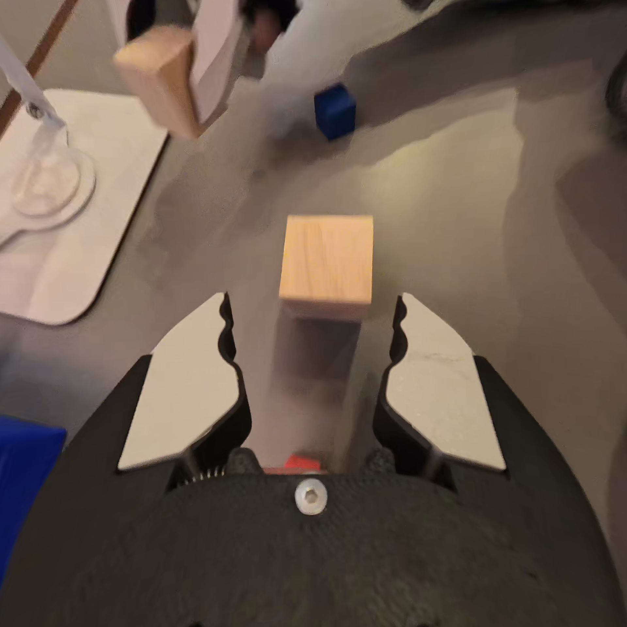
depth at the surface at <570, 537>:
4.7 cm
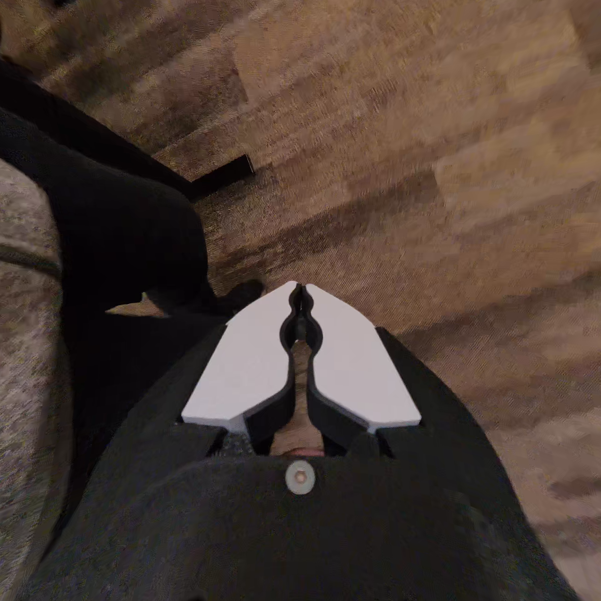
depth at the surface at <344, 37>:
88.6 cm
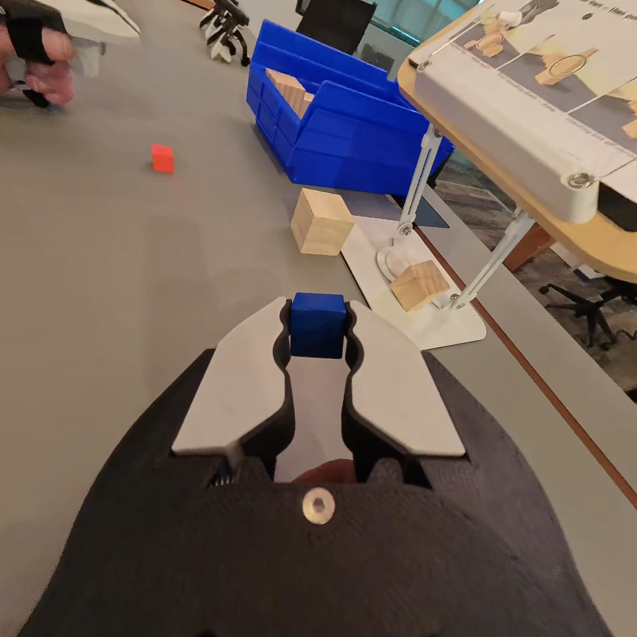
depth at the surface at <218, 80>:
53.7 cm
